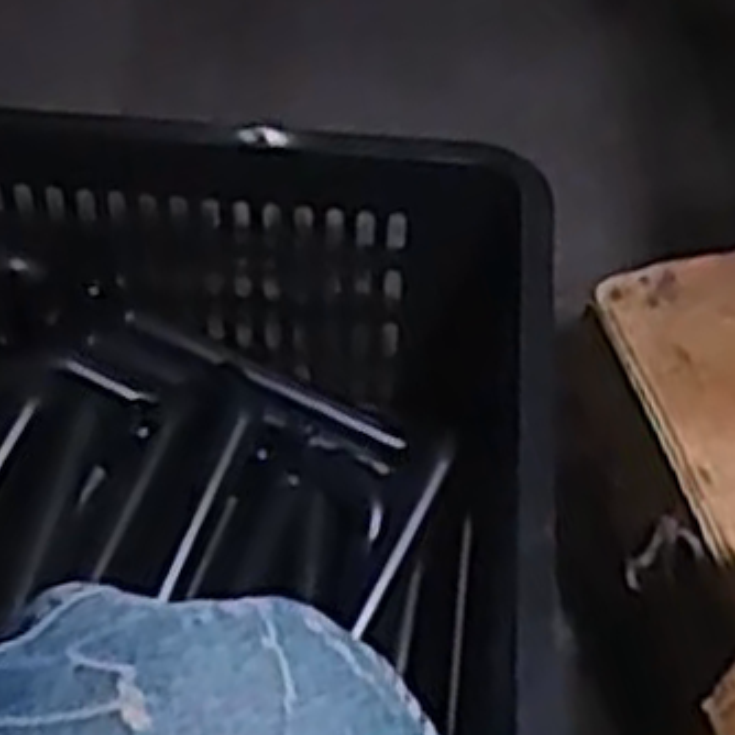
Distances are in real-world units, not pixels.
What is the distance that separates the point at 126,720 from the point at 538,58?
0.99m

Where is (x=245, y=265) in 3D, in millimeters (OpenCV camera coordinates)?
(-66, -56, 890)

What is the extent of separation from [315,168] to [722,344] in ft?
0.73

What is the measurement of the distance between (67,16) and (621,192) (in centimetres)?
52.8

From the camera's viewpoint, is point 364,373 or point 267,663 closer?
point 267,663

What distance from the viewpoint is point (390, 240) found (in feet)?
2.85

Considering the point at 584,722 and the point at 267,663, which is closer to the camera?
the point at 267,663

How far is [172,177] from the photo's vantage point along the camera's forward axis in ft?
2.75

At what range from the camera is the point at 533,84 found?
1353 mm

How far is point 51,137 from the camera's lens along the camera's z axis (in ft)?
2.73

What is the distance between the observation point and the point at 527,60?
53.56 inches

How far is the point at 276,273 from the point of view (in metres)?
0.89

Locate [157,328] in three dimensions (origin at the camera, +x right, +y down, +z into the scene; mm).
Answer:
(-116, -21, 903)

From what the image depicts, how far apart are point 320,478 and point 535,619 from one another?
0.744 feet

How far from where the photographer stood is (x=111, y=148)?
2.712 ft

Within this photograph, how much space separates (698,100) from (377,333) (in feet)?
1.75

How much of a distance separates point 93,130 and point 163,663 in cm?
42.1

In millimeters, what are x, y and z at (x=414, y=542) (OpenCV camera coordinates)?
(23, 86, 808)

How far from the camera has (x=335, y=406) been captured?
2.973 feet

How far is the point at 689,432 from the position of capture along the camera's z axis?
787mm
